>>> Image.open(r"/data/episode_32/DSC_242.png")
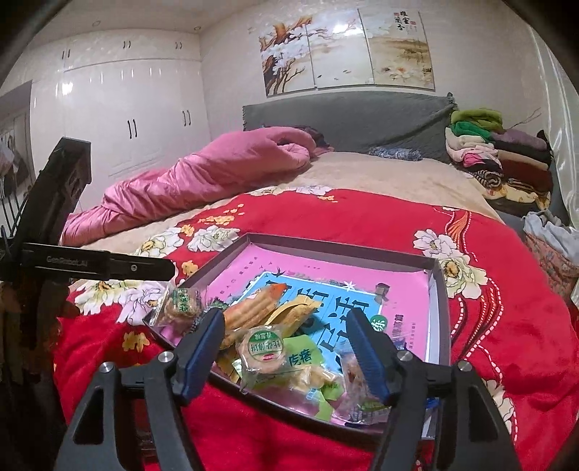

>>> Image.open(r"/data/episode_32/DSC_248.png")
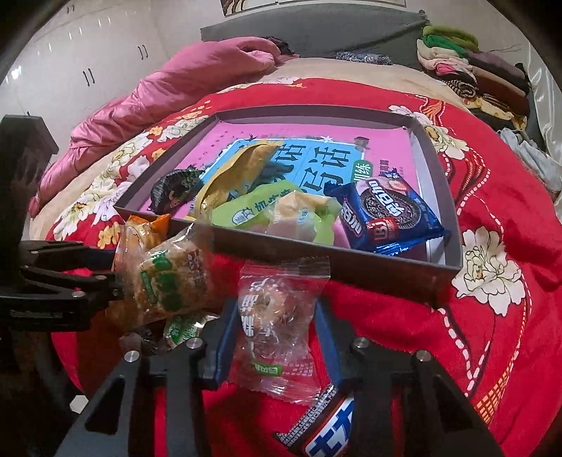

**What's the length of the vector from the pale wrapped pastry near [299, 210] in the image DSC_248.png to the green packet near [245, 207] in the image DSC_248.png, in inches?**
1.7 inches

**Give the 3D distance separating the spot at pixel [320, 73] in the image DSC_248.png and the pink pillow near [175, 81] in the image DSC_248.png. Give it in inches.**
20.7 inches

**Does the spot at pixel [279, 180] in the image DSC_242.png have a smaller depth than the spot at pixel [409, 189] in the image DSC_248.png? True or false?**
false

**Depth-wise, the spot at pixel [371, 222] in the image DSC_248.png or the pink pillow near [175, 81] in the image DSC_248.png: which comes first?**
the spot at pixel [371, 222] in the image DSC_248.png

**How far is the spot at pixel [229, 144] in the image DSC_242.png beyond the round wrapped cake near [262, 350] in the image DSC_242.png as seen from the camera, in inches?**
23.8 inches

